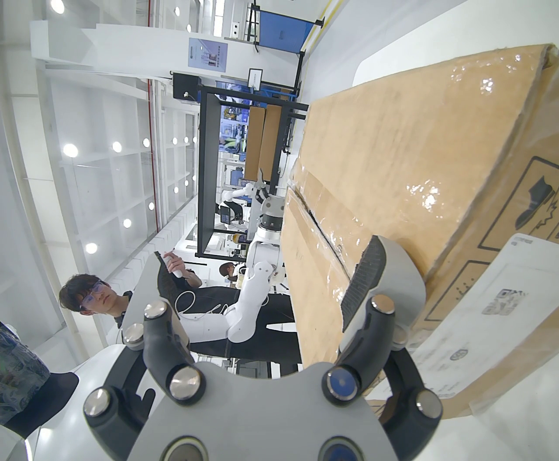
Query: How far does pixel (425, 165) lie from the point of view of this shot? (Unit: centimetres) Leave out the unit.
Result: 8.4
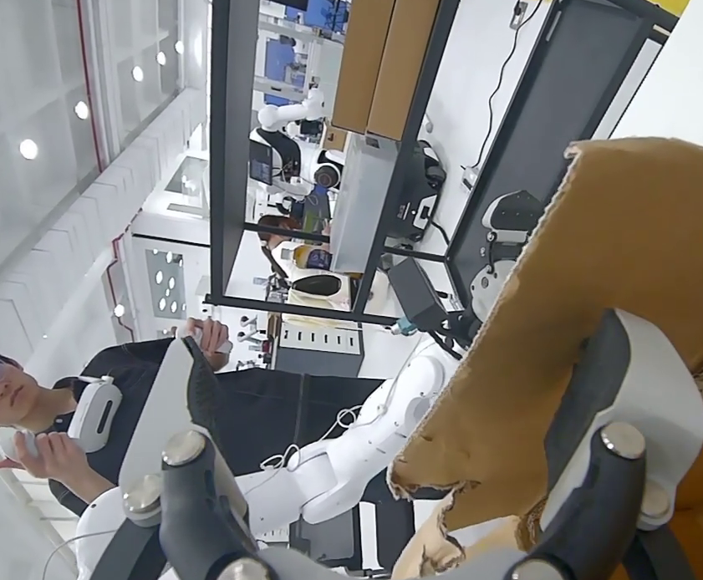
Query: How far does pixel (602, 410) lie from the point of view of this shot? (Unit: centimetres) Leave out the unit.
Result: 7.1
